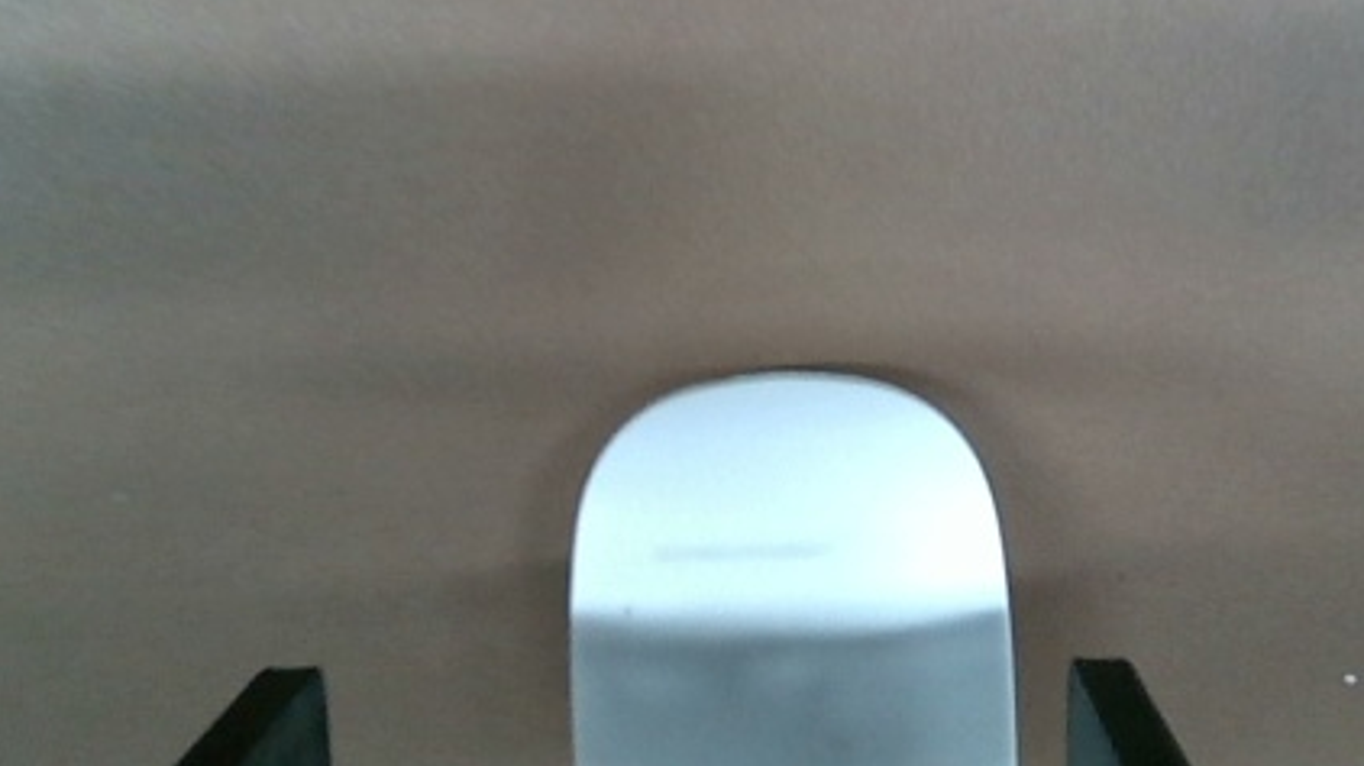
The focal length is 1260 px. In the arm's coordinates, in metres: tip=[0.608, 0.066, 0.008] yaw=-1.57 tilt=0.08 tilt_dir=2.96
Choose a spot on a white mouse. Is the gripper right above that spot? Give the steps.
White mouse: at (790, 589)
Spot straight below the gripper: (706, 669)
Gap right in the picture ≈ 0.011 m
Gap up in the picture ≈ 0.011 m
Picture right, in the arm's axes = (cos(yaw), sin(yaw)) = (cos(-1.57), sin(-1.57)) = (0.001, -1.000)
Picture up, in the arm's axes = (-sin(yaw), cos(yaw)) = (1.000, 0.001)
Move = gap right · picture right + gap up · picture up = 0.011 · (0.001, -1.000) + 0.011 · (1.000, 0.001) = (0.011, -0.011) m
Goal = tip + move = (0.608, 0.066) + (0.011, -0.011) = (0.619, 0.055) m
Length of the move = √(0.011² + (-0.011)²) = 0.016 m
Lined up (within 0.02 m)? 0.016 < 0.02, so yes
